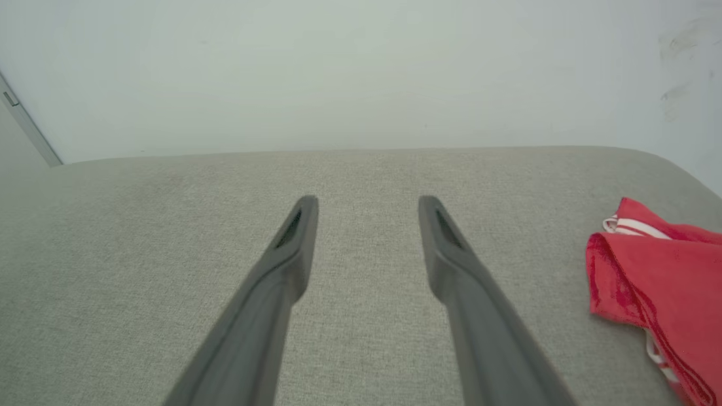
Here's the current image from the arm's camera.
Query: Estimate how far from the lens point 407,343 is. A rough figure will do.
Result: Roughly 24 cm.
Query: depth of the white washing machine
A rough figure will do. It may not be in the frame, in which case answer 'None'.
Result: None
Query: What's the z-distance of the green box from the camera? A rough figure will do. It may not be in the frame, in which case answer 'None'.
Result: None
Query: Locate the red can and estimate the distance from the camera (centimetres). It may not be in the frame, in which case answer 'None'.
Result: None
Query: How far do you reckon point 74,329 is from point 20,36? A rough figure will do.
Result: The distance is about 77 cm.
